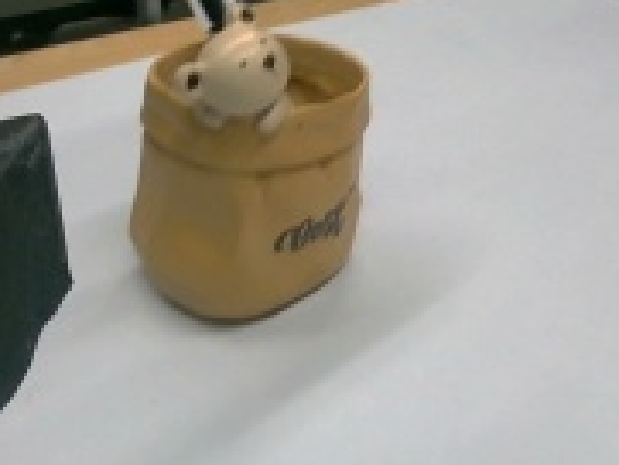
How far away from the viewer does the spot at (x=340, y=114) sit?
Its depth is about 236mm.

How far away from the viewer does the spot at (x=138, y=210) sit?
Its depth is about 259mm.

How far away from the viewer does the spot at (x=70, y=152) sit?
Its depth is about 355mm.

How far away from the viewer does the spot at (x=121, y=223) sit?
Its depth is about 307mm.

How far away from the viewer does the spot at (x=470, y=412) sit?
Its depth is about 232mm.

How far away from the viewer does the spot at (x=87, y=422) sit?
Its depth is about 220mm.

